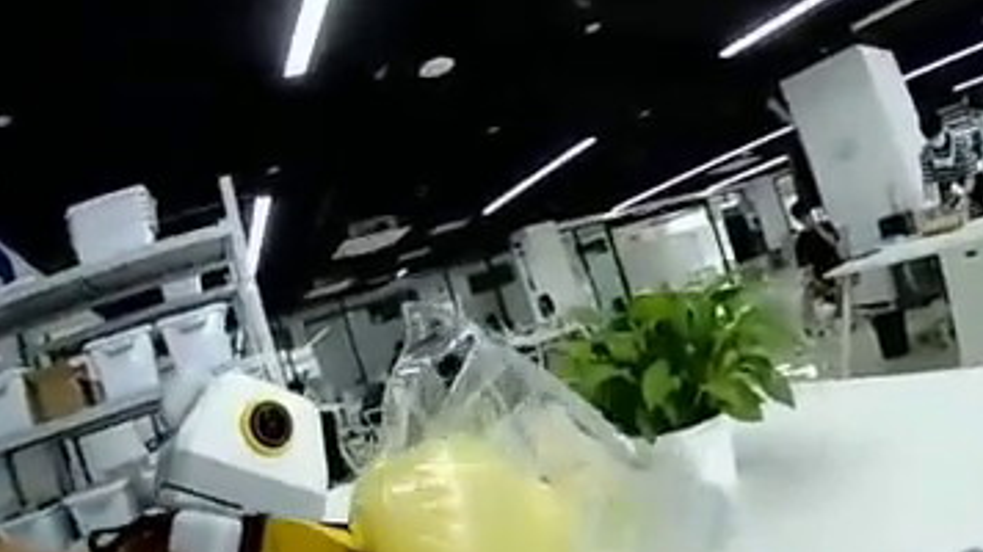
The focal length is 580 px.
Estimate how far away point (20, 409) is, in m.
1.778
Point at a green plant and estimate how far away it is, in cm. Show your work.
Pixel: (680, 360)
Opposite edges: (664, 294), (689, 426)
Apparent size = √((689 − 664)² + (426 − 294)²) = 134 px
Real size ≈ 18.3 cm
Depth = focal length × real size ÷ apparent size = 580 × 18.3 ÷ 134 = 79.2 cm
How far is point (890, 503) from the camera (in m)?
0.541
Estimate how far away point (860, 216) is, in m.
4.278
